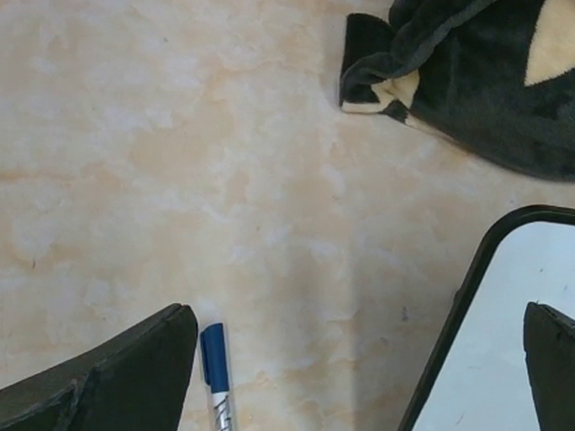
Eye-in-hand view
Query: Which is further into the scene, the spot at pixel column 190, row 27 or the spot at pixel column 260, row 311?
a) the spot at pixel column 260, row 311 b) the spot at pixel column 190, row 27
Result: b
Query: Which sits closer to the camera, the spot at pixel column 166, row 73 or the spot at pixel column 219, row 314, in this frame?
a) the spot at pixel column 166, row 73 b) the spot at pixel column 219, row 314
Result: b
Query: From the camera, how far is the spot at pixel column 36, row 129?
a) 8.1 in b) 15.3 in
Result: b
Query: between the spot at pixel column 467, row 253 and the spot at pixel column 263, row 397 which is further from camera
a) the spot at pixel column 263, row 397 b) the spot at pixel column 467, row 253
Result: b
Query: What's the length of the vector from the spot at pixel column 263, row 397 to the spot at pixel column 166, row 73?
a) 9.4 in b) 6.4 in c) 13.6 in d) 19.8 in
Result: a
